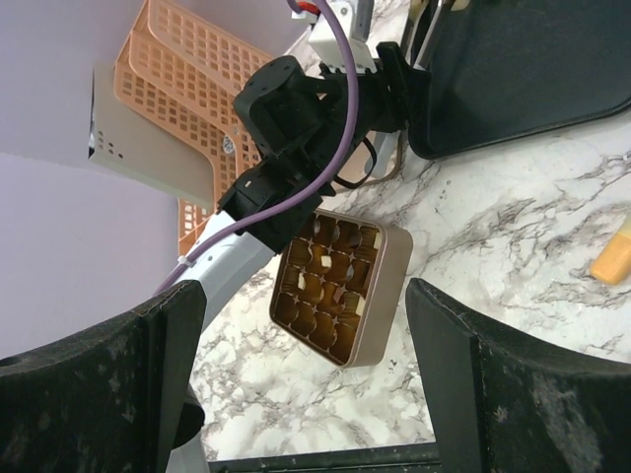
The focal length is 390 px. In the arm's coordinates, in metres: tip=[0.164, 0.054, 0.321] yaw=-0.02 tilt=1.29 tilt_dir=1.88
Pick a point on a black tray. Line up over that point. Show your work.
Black tray: pixel (523, 68)
Going straight down, the gripper lands at: (568, 318)
Error right in the picture ≈ 0.004 m
Error up in the picture ≈ 0.264 m
Picture right, in the arm's axes = (cos(yaw), sin(yaw)) = (cos(-0.02), sin(-0.02)) = (1.000, -0.020)
Picture up, in the arm's axes = (-sin(yaw), cos(yaw)) = (0.020, 1.000)
Move = error right × picture right + error up × picture up = 0.004 × (1.000, -0.020) + 0.264 × (0.020, 1.000) = (0.009, 0.264) m
New position = tip + move = (0.164, 0.054) + (0.009, 0.264) = (0.173, 0.318) m
Length of the move = √(0.009² + 0.264²) = 0.264 m
Lined up before the move (within 0.02 m)? 0.264 ≥ 0.02, so no
